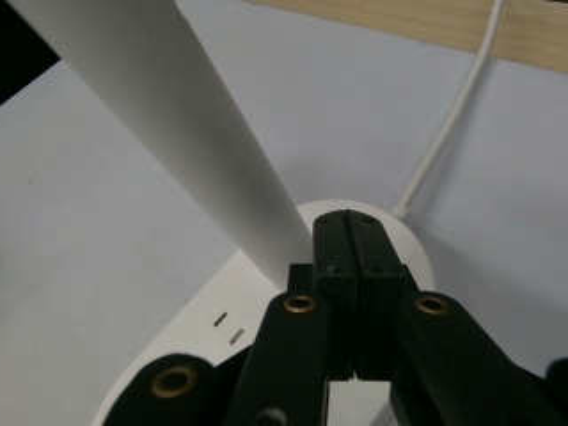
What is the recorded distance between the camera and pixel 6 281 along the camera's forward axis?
0.972ft

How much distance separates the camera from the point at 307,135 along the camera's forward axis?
0.268 meters

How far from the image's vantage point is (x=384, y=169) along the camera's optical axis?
9.05 inches

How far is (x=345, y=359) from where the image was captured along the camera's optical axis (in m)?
0.076

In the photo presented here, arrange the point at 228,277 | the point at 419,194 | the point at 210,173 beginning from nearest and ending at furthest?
the point at 210,173 → the point at 228,277 → the point at 419,194

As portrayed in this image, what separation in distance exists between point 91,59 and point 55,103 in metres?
0.430

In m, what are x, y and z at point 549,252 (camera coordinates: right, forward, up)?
(0.123, 0.172, -0.019)

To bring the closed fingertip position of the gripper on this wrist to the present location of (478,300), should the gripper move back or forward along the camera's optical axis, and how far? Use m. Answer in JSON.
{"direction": "forward", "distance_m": 0.061}

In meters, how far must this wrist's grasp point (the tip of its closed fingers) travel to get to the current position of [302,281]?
0.030

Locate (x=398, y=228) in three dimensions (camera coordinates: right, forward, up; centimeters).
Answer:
(5.2, 17.4, -0.7)

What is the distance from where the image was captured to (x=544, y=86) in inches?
8.68

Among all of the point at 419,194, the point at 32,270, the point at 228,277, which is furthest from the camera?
the point at 32,270

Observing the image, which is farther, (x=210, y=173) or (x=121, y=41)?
(x=210, y=173)

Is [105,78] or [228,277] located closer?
[105,78]

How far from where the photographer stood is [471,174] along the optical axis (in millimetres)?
207

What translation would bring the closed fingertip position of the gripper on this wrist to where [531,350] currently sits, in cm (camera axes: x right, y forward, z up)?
(8.9, 4.3, -5.1)

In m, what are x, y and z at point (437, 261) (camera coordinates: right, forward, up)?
(0.077, 0.189, -0.024)

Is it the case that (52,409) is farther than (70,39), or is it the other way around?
(52,409)

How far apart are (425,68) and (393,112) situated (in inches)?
1.75

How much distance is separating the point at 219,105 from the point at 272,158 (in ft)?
0.613

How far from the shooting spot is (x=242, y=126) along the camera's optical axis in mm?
89

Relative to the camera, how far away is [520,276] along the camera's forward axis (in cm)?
17.1

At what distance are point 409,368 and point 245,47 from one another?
13.69 inches

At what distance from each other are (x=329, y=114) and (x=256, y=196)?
7.50 inches

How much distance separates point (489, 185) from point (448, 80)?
3.48 inches

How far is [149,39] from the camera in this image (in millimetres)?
67

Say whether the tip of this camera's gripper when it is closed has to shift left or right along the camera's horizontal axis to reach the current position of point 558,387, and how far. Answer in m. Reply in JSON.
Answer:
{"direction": "right", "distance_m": 0.024}
